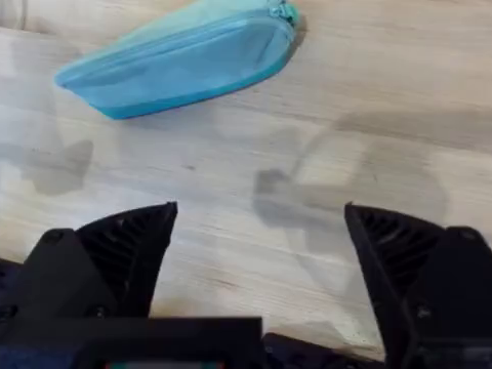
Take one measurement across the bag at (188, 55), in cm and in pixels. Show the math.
Physical size ≈ 23.2 cm
Endpoints: (74, 93), (297, 19)
Apparent size = √((297 − 74)² + (93 − 19)²) = 235 px
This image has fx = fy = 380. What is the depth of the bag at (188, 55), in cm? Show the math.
Distance from the camera = focal length × physical size / apparent size = 380 × 23.2 / 235 = 37.5 cm
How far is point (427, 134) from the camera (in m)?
0.381
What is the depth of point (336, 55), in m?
0.388
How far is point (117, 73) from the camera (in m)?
0.352
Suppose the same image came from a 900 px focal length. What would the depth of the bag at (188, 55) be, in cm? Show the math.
Distance from the camera = focal length × physical size / apparent size = 900 × 23.2 / 235 = 88.9 cm
